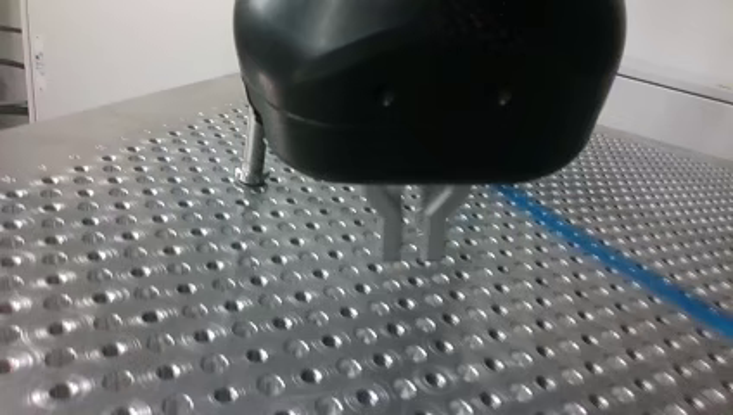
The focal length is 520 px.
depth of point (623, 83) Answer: Looking through the camera, point (623, 83) is about 1063 millimeters away.
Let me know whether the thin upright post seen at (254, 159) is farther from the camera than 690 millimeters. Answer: no
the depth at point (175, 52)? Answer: Measured from the camera, point (175, 52) is 1324 millimeters away.
